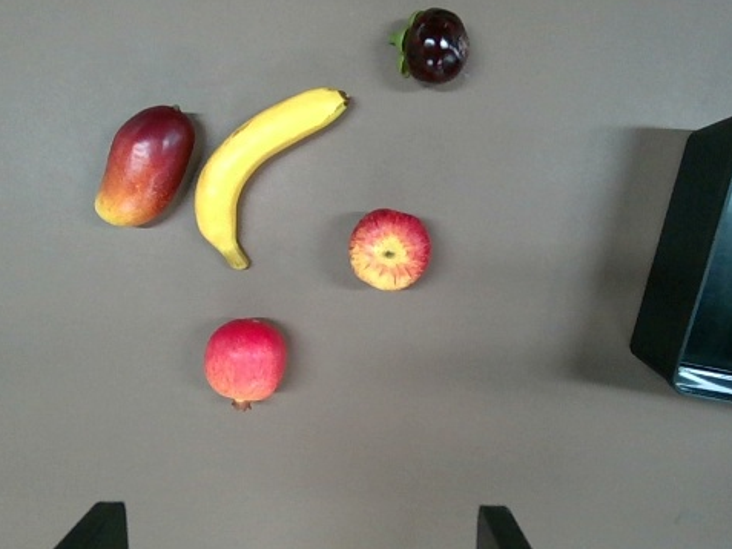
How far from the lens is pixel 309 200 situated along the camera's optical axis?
0.581 metres

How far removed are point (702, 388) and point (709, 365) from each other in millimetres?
41

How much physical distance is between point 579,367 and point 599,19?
0.329 meters

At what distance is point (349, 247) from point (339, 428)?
0.187 m

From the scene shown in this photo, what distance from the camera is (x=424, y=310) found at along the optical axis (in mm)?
595

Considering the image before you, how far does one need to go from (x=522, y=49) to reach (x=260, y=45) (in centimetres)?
24.3

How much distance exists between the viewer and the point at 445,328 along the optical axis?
597 mm

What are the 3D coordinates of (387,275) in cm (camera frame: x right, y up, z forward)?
(1.8, -0.1, 52.6)

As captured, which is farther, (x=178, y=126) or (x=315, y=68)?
(x=315, y=68)

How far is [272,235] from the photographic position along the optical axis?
0.585 metres

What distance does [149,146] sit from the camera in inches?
20.40

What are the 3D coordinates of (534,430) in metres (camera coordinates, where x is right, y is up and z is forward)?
(0.173, -0.161, 0.611)

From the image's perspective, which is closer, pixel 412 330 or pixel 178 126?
pixel 178 126

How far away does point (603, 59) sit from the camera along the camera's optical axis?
22.42 inches

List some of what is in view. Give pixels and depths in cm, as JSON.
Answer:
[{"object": "box wall", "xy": [680, 269], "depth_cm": 53.3}, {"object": "banana", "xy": [247, 167], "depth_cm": 54.4}, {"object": "apple", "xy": [389, 249], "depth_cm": 52.4}]

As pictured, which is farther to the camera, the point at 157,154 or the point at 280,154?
the point at 280,154

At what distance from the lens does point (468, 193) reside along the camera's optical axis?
58.2 cm

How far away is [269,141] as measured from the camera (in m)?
0.539
